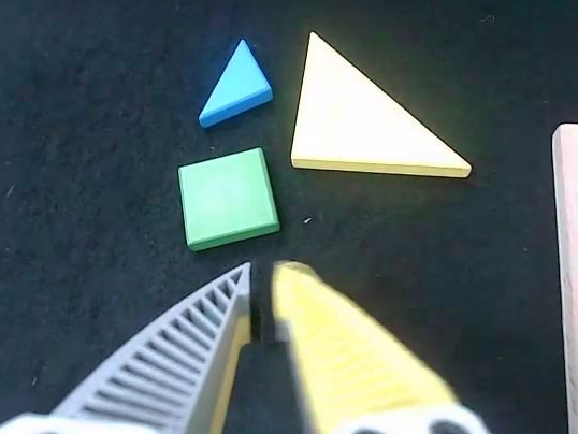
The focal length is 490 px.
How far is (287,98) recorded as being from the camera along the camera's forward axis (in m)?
0.21

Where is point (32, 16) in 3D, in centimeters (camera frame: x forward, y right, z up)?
(25.3, -13.5, 10.6)

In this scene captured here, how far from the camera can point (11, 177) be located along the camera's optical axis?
0.694 feet

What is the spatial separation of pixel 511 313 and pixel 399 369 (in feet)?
0.30

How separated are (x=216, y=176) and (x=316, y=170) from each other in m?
0.04

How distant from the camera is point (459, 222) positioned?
180 mm

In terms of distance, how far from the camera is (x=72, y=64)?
9.25 inches

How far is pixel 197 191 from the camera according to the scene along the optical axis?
190 mm

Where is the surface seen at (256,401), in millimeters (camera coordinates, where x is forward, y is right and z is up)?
(162, -11, -60)

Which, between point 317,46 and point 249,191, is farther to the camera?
point 317,46

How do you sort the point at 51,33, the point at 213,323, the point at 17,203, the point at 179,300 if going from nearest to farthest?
the point at 213,323 < the point at 179,300 < the point at 17,203 < the point at 51,33

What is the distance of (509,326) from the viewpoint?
163 millimetres

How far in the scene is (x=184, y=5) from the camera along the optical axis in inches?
9.55

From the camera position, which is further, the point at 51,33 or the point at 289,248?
the point at 51,33

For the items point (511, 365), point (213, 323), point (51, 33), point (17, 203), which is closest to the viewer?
point (213, 323)

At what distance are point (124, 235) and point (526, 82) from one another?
17.4 centimetres

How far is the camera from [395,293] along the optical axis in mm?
172

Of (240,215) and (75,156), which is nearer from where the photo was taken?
(240,215)

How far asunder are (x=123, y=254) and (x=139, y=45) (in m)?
0.11

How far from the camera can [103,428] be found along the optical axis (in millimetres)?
72

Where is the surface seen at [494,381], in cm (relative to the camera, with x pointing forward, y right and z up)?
(15.7, 6.4, -5.1)

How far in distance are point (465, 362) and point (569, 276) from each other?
46 millimetres

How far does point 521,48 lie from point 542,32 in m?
0.01
